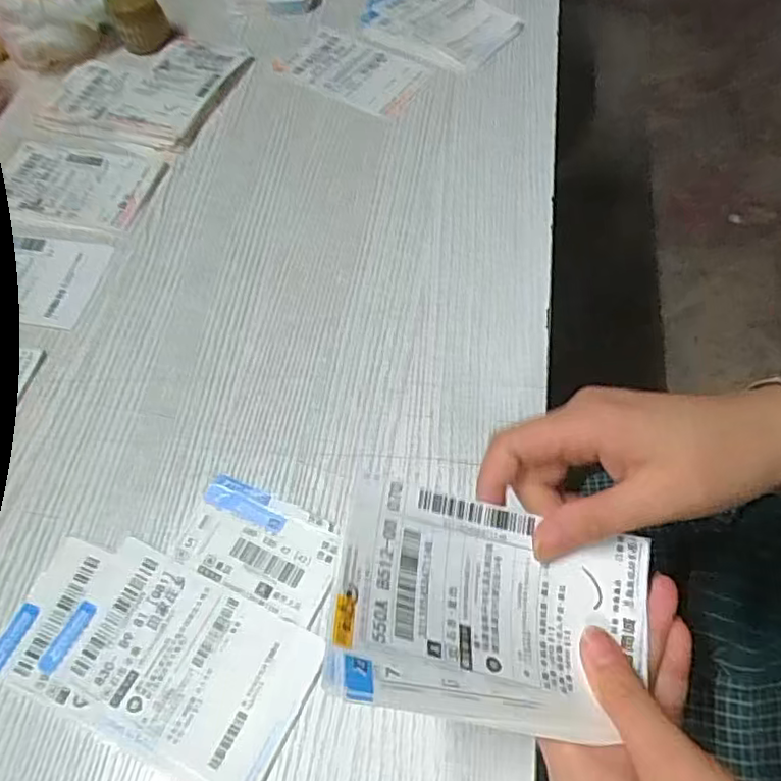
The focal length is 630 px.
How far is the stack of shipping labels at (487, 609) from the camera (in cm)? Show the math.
Endpoints: (334, 583), (648, 645)
Real span ~ 12.6 cm
Span in the image = sqrt((648 - 334)**2 + (645 - 583)**2) = 320 px
Distance = focal length * real span / span in the image = 630 * 12.6 / 320 = 24.8 cm
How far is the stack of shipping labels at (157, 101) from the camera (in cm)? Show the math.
Endpoints: (38, 123), (250, 59)
Real span ~ 19.3 cm
Span in the image = sqrt((250 - 38)**2 + (123 - 59)**2) = 221 px
Distance = focal length * real span / span in the image = 630 * 19.3 / 221 = 55.0 cm
